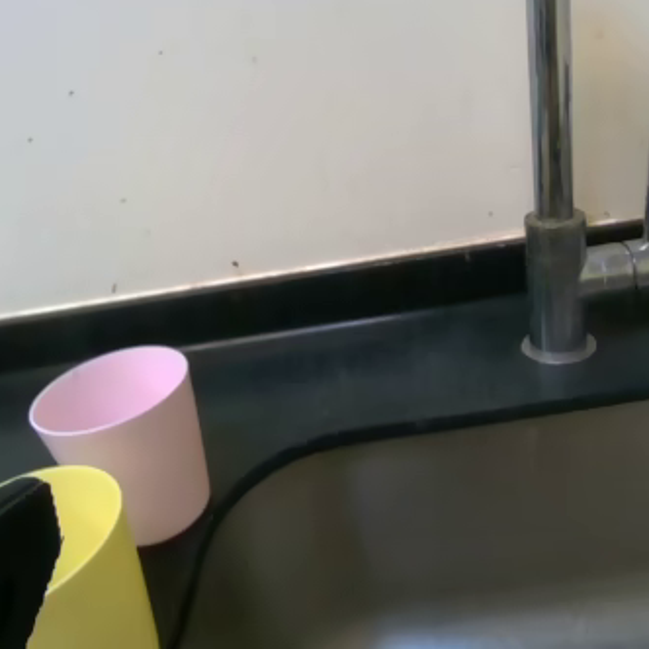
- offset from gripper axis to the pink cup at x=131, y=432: 11.3 centimetres left; 11.8 centimetres down.
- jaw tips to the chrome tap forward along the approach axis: 28.9 centimetres.
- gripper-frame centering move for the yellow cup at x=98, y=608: 9.1 centimetres left; 11.4 centimetres down.
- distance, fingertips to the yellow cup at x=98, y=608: 16.0 centimetres.
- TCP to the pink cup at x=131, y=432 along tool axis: 16.3 centimetres.
